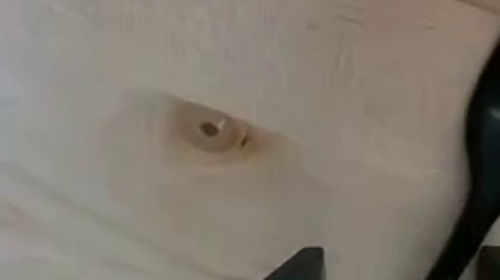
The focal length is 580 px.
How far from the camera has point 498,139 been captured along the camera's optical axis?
8.9cm

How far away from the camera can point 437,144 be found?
3.71 inches

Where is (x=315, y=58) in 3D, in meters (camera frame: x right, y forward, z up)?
(0.011, 0.097, 0.013)

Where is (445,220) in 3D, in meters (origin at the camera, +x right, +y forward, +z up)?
(0.033, 0.096, -0.014)

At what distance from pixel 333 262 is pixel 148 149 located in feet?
0.12

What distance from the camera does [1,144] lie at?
4.44 inches

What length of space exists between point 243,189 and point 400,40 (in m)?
0.04

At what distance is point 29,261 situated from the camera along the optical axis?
0.382 feet

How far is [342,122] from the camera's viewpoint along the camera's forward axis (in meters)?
0.10

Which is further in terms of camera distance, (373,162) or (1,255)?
(1,255)

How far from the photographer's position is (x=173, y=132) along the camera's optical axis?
4.13 inches

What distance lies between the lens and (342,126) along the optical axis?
98 mm

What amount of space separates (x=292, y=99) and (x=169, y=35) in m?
0.02

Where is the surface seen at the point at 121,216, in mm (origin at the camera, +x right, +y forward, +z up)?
(-22, 110, -14)

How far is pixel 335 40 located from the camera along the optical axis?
0.313 ft

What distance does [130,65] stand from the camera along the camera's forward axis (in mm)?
104

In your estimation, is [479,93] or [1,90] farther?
[1,90]
